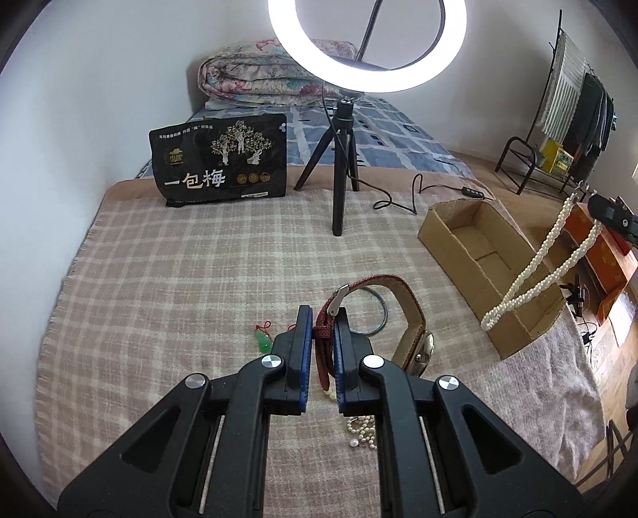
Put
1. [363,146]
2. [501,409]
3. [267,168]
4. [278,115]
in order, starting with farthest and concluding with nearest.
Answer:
[363,146], [267,168], [278,115], [501,409]

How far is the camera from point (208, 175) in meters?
0.36

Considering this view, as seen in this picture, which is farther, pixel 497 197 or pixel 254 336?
pixel 497 197

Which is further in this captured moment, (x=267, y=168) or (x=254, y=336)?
(x=267, y=168)

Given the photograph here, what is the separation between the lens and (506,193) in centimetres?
133.7

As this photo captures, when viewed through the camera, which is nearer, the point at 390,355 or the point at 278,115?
the point at 390,355

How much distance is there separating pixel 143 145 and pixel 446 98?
1.81 m

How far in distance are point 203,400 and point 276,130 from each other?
0.38 metres

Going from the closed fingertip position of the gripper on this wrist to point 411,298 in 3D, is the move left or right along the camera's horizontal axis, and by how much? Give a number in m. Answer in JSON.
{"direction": "right", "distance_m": 0.046}

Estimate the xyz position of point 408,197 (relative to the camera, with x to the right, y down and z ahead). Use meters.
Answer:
(0.179, -0.112, 0.470)

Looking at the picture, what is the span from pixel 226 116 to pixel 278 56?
31.8 centimetres

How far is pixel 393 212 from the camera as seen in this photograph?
1.411 ft

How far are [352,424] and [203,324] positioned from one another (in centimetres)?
19.5

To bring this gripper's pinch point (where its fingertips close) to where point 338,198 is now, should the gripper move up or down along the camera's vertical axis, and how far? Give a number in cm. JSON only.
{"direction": "up", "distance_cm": 11.6}

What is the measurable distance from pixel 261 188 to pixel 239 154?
0.235 feet

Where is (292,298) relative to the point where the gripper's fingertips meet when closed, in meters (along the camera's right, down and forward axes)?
(-0.034, 0.021, 0.162)

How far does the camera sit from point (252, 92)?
83.0 centimetres

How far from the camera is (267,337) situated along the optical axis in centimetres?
25.4

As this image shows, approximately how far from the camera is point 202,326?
25.0 centimetres

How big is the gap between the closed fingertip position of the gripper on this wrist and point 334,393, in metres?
0.14

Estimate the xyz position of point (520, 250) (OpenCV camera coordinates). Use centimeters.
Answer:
(36.2, -0.3, 33.5)

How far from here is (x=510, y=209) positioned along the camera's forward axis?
118.5 centimetres

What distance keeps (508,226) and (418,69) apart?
31.3cm

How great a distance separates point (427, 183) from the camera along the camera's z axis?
0.53 meters

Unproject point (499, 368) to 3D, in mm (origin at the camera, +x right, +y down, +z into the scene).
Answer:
(239, 156, 236)

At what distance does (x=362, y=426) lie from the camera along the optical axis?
19.4 cm

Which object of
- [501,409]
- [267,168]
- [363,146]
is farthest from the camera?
[363,146]
